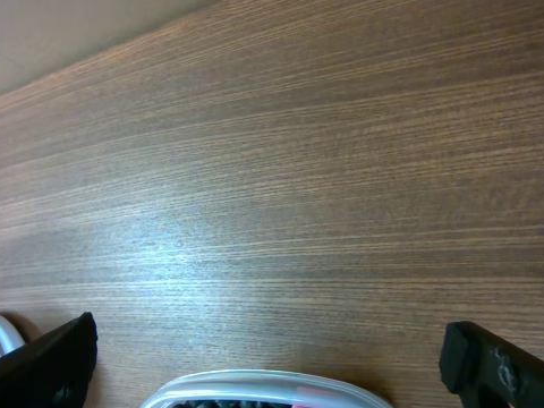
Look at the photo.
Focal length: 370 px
**Question:** Work out how far the spot at pixel (484,354) is from the camera's viewpoint.
**Answer:** 8.0 cm

**Question:** How far is the spot at pixel (542,58) to the spot at pixel (65,78)?
**Answer:** 42.1 cm

**Question:** How far does the spot at pixel (542,58) lie from the point of view of this shot?
**Answer:** 21.2 cm

**Question:** How far off is the spot at pixel (417,187) from the spot at pixel (486,88)?
**Answer:** 7.2 cm

**Question:** need distance the spot at pixel (484,354) to the spot at pixel (49,94)
**Answer:** 45.5 cm

**Question:** Estimate depth: the spot at pixel (49,94).
**Answer:** 39.7 cm

**Question:** Depth of the spot at pixel (417,187) from the viewer?
**Answer:** 23.0 cm

**Question:** Between the spot at pixel (103,39) and the spot at pixel (486,88), which is nearer the lens?
**Answer:** The spot at pixel (486,88)

